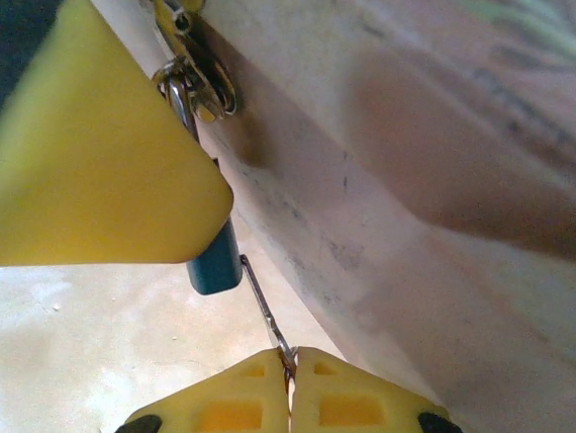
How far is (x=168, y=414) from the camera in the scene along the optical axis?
6.4cm

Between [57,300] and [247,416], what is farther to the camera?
[57,300]

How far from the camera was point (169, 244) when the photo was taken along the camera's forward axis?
68 mm

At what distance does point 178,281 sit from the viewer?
0.15 meters

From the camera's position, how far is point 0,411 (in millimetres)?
134

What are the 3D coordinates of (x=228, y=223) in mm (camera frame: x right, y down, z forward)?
(-12, 1, 79)

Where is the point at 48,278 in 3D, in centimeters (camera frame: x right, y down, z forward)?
(-9.5, 2.5, 15.4)

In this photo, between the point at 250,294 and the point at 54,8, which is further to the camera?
the point at 250,294

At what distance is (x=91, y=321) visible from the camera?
0.474 ft

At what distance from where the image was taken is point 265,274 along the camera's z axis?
145 millimetres

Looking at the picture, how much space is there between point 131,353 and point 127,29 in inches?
4.07

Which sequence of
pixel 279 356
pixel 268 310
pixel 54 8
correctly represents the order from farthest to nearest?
pixel 268 310, pixel 279 356, pixel 54 8

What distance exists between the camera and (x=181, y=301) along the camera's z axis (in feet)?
0.47

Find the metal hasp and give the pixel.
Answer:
(198,71)

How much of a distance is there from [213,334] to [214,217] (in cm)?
7.8

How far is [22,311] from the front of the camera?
14.9 centimetres

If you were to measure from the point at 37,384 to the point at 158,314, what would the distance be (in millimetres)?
48

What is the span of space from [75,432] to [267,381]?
94mm
